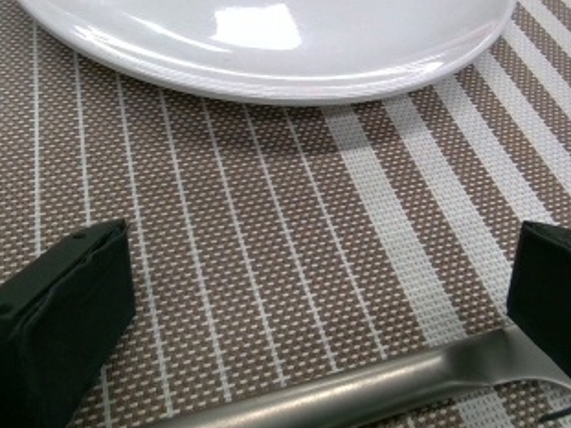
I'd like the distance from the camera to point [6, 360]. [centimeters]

5.5

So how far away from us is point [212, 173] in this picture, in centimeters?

11.8

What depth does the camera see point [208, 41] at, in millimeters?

141

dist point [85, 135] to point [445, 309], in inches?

4.5

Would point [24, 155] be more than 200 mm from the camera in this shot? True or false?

false

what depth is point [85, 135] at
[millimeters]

121

